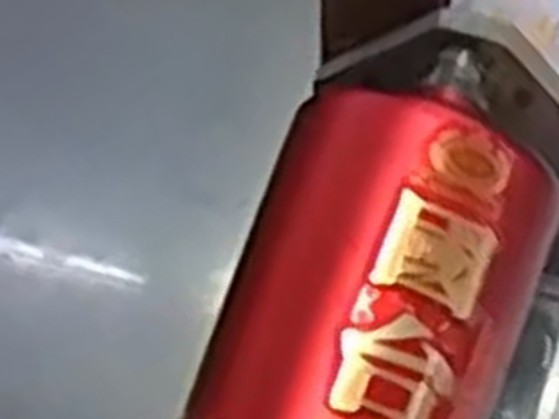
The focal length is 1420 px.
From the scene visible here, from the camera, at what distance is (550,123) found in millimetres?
455

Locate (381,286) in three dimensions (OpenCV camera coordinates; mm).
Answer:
(27, 21, 380)

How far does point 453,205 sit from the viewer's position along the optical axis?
0.387 meters

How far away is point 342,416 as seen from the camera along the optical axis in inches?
14.58

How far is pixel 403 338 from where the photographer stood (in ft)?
1.228

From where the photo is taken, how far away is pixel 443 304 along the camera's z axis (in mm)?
382

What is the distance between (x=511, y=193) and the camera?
1.288 feet

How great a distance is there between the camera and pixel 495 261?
39.0cm

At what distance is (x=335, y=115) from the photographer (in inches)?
16.05

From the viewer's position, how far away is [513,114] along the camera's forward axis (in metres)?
0.451
